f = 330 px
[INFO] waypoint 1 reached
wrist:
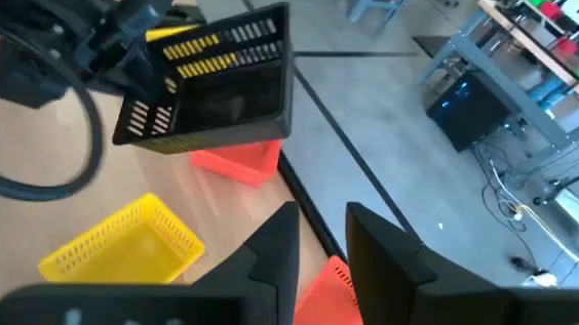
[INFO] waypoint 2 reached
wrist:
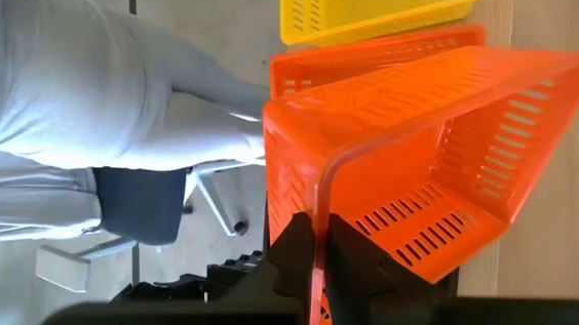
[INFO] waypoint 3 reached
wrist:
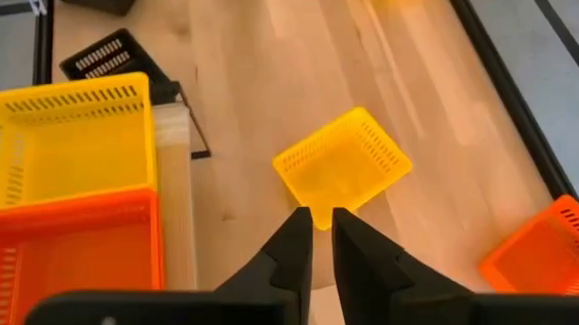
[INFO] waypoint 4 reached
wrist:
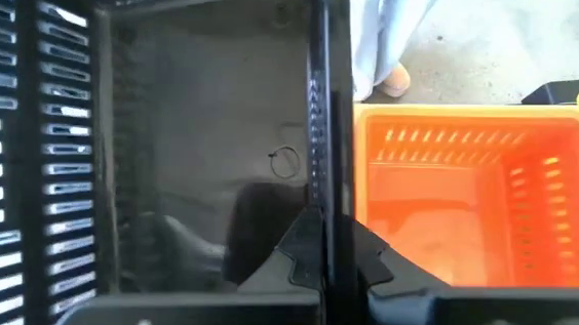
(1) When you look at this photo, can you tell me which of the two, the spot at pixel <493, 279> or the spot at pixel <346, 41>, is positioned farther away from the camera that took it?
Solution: The spot at pixel <493, 279>
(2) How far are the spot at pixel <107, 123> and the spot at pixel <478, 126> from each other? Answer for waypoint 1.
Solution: ~242.2 centimetres
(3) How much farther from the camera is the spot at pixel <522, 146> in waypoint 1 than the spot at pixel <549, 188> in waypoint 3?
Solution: 223.0 centimetres
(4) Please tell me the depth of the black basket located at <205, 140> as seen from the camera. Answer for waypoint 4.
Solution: ~19.9 centimetres
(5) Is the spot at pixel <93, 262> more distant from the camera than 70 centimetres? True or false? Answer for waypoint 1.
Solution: False
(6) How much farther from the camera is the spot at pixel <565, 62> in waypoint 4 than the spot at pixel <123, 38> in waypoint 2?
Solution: 36.8 centimetres
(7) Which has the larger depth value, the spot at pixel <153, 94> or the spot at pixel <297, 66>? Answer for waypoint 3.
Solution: The spot at pixel <297, 66>
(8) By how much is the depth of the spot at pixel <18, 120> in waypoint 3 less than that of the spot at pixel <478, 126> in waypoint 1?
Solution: 200.6 centimetres
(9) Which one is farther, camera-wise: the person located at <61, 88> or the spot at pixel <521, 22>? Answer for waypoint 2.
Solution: The person located at <61, 88>
